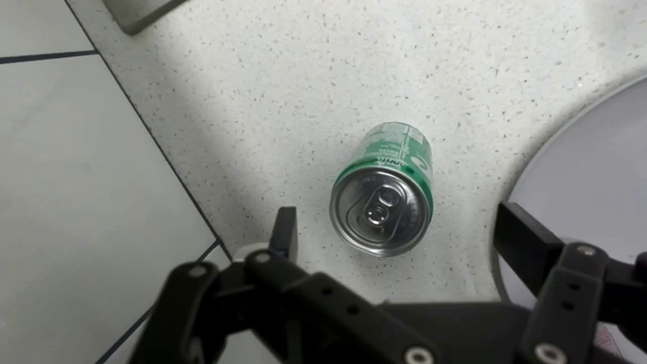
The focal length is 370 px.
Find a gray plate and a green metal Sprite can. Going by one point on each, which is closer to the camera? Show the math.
Gray plate: pixel (580, 188), depth ≈ 26.3 cm
Green metal Sprite can: pixel (380, 200), depth ≈ 19.5 cm
Comparison: 19.5 < 26.3
Closer to the camera: green metal Sprite can
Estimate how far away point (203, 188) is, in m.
0.35
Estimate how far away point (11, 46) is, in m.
0.26
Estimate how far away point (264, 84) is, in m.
0.30
